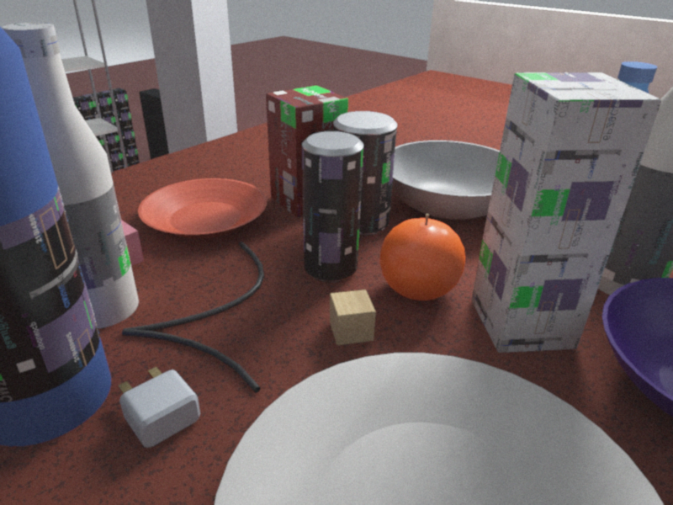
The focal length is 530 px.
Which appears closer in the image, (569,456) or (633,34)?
(569,456)

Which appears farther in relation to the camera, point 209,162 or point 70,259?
point 209,162

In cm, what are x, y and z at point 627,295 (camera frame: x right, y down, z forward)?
(23.8, 3.5, 43.0)

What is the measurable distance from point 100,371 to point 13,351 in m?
0.07

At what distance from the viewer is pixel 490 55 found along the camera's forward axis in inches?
46.85

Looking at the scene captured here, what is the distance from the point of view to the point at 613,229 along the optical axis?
14.67 inches

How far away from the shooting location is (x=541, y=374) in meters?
0.41

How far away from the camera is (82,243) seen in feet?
1.31

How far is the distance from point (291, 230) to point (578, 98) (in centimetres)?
34.2

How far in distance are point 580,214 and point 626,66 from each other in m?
0.21

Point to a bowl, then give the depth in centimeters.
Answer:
(445, 176), 70.0 centimeters

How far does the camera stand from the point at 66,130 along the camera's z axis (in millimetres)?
368

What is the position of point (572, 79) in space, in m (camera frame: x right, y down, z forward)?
(0.164, -0.120, 0.365)

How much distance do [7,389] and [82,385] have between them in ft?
0.15

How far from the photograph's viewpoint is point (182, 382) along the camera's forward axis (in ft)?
1.18

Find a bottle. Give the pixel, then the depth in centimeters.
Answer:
[79, 177], 37.8 centimeters

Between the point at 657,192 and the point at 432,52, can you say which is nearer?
the point at 657,192

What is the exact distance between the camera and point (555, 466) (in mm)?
326

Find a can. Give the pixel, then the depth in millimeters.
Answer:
[331,204], 459 millimeters

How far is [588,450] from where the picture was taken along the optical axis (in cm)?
32.9
